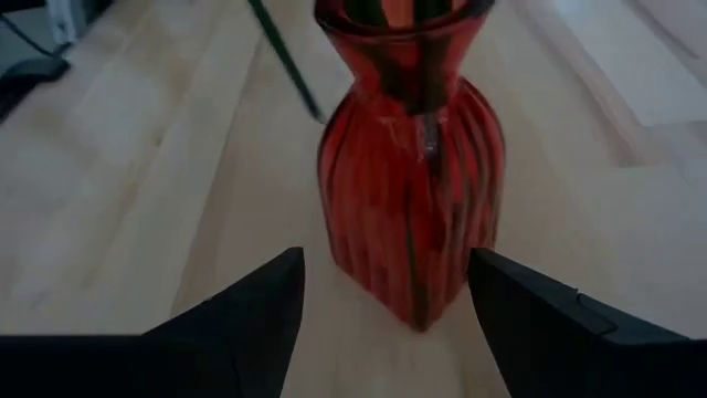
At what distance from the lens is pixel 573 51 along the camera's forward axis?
0.746 ft

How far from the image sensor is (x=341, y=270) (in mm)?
157

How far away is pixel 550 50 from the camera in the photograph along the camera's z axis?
0.231m

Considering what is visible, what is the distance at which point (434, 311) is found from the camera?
0.434 ft

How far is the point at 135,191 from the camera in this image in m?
0.206

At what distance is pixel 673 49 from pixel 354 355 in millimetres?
256

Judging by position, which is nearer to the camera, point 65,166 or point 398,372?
point 398,372

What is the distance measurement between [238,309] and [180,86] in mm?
252

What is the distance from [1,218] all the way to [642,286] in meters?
0.325

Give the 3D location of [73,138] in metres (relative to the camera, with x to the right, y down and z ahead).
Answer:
(-0.197, -0.043, 0.247)

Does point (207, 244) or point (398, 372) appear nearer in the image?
point (398, 372)

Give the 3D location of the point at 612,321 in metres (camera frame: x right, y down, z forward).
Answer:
(0.046, 0.022, 0.064)

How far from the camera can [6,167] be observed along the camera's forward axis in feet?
0.778

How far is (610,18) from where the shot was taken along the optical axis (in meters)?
0.244

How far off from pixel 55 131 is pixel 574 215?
1.090ft

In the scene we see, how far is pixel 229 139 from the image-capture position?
0.222 meters

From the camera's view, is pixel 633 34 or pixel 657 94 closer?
pixel 657 94

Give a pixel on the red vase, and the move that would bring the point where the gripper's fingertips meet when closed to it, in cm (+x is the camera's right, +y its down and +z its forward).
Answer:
(411, 166), offset (0.4, -2.8, -1.3)
